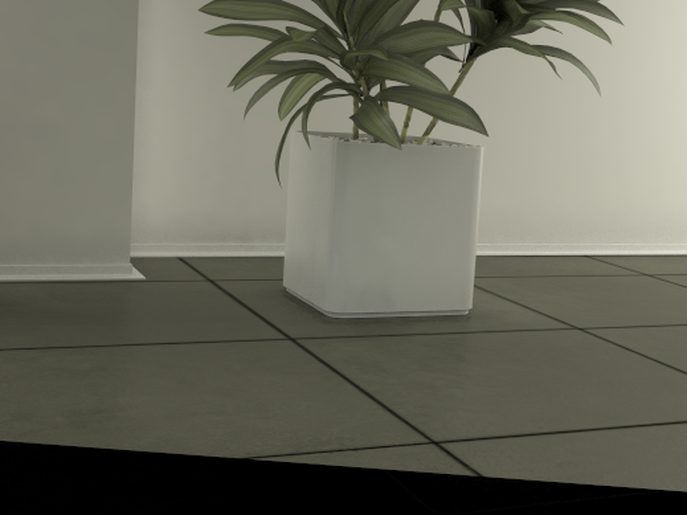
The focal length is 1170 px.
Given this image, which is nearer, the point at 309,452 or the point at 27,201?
the point at 309,452

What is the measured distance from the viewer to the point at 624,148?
343 centimetres

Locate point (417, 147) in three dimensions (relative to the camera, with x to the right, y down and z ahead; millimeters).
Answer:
(149, -220, 2339)

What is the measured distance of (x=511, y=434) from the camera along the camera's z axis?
163 cm

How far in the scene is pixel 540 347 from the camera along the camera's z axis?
7.15 ft

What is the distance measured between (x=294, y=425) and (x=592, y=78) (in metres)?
1.17

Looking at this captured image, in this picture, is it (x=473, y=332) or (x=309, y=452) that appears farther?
(x=473, y=332)

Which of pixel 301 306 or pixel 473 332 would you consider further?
pixel 301 306

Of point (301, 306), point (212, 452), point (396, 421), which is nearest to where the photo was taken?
point (212, 452)

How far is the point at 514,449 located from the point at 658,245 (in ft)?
6.93

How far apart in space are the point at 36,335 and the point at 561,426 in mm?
940

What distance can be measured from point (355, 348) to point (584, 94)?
1562mm

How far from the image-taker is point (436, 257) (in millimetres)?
2394

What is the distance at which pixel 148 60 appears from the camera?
114 inches

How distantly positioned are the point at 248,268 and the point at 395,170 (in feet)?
2.20

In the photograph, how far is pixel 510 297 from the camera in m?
2.68

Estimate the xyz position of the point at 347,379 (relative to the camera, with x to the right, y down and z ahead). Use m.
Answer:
(0.01, 0.20, 1.89)

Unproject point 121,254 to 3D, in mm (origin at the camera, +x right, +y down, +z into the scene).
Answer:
(-490, -6, 2656)

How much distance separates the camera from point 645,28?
3.39 m

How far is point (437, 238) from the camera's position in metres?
2.39

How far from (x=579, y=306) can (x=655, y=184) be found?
3.39 ft

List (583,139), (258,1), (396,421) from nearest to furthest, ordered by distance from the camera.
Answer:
(396,421)
(258,1)
(583,139)

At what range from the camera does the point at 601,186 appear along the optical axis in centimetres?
342
